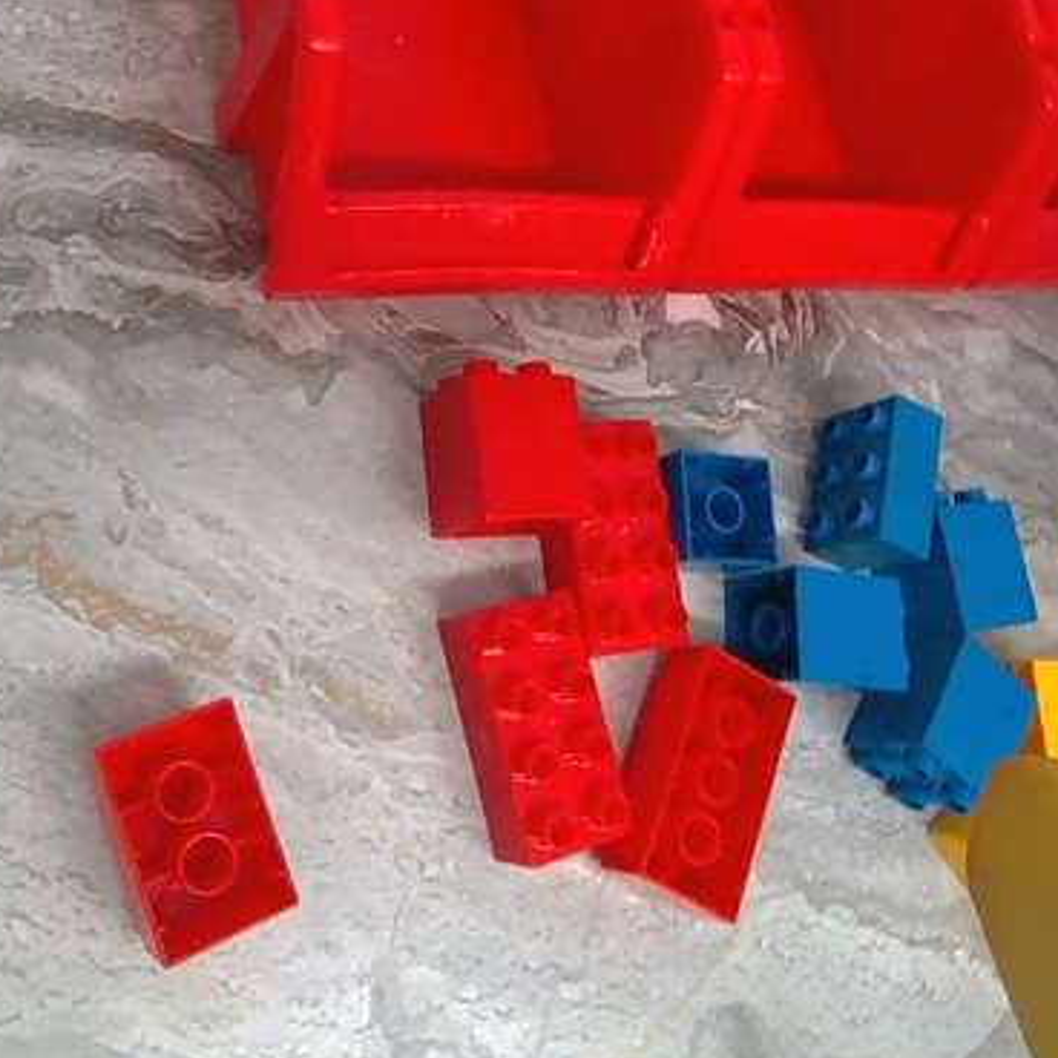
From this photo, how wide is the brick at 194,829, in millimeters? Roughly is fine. Around 32mm, I'd say.
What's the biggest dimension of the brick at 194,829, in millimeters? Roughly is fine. close to 47mm
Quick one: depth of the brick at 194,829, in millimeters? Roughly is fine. Somewhere near 246mm.
